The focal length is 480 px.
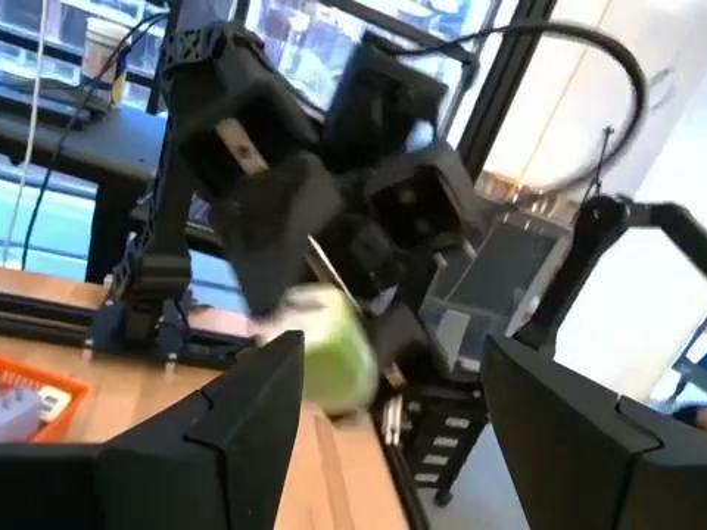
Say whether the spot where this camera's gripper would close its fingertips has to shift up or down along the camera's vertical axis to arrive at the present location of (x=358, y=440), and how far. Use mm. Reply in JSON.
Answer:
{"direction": "down", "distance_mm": 230}

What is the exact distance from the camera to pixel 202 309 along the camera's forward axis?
79.7 centimetres

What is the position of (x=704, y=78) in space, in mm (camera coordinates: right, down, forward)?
(2076, -1102, 2829)

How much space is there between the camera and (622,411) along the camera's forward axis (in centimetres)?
6.9

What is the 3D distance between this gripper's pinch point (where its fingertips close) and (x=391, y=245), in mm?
164

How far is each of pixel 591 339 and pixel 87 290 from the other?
333.4 centimetres

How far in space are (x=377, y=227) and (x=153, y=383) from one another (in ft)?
1.623

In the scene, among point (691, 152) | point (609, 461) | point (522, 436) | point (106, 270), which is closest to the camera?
point (609, 461)

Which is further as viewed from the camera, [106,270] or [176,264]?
[106,270]

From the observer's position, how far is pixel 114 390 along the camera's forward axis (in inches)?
23.38

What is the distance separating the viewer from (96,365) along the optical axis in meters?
0.621

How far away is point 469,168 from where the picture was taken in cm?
63.9

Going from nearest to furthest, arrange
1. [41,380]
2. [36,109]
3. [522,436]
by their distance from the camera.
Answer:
1. [522,436]
2. [41,380]
3. [36,109]

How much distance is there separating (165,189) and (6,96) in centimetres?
68.3

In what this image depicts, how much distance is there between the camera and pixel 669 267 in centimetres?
311.4

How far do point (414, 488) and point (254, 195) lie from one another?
53.1 cm

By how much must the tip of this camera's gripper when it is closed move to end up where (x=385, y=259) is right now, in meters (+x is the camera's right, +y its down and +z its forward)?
(0.009, -0.023, 0.158)

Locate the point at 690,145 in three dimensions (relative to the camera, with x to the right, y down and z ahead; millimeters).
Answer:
(2081, -743, 2957)

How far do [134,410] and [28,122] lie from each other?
71.3cm

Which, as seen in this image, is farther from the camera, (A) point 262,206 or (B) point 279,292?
(A) point 262,206

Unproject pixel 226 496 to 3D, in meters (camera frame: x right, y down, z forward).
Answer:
(-0.016, 0.030, 0.060)

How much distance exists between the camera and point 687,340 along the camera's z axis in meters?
3.248

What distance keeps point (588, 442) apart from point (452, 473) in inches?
34.68

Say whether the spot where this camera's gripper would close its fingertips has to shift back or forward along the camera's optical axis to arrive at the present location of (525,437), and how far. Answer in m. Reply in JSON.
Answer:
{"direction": "back", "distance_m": 0.025}

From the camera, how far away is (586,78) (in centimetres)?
296.1

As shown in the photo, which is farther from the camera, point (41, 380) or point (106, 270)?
point (106, 270)

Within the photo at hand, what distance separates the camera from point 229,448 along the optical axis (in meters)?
0.060
